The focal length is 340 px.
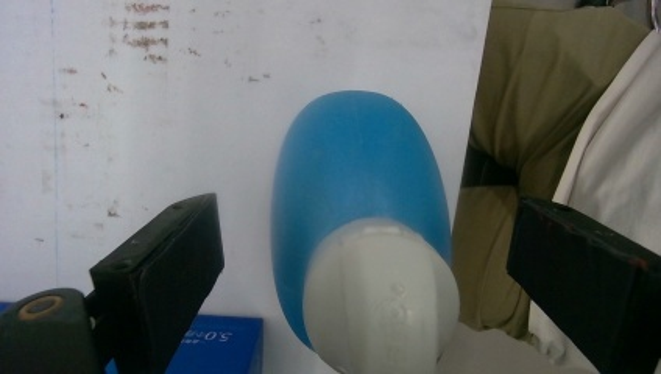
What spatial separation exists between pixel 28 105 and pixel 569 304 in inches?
12.44

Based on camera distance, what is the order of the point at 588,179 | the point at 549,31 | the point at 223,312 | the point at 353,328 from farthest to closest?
1. the point at 549,31
2. the point at 588,179
3. the point at 223,312
4. the point at 353,328

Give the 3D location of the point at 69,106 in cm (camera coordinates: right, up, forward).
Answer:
(-18.2, 5.7, 23.3)

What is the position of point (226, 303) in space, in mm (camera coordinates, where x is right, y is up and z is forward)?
(-80, -89, 261)

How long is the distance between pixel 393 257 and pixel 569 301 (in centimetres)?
4.4

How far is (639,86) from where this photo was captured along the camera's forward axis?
0.31m

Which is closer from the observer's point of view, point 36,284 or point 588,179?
point 36,284

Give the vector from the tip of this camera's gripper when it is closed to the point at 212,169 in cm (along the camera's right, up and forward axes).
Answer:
(-9.5, 2.1, 13.2)

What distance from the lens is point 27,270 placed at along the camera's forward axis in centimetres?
24.9

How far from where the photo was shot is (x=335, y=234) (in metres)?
0.08

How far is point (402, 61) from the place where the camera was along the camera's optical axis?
0.24m

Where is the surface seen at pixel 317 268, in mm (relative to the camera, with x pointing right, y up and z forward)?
(-3, -17, 70)

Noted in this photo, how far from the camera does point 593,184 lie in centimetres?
30.8

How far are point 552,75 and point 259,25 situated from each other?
29.3 centimetres

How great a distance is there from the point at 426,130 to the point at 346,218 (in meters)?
0.19

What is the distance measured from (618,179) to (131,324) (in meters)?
0.37

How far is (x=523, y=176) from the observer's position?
401 mm

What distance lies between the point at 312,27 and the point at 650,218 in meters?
0.31

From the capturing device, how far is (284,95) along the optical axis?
241mm

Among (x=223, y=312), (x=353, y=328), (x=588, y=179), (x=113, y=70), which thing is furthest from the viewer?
(x=588, y=179)

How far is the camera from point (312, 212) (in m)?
0.09

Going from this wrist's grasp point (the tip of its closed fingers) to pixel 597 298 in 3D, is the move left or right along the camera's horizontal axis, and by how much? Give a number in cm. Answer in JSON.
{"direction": "right", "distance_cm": 4.4}

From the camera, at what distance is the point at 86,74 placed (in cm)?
23.1

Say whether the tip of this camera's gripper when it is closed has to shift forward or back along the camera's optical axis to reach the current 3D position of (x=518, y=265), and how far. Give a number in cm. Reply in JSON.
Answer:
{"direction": "back", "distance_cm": 2.2}

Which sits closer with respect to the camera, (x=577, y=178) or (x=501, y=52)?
(x=577, y=178)

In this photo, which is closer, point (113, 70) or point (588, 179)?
point (113, 70)

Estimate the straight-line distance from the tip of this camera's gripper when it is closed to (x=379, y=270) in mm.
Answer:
51
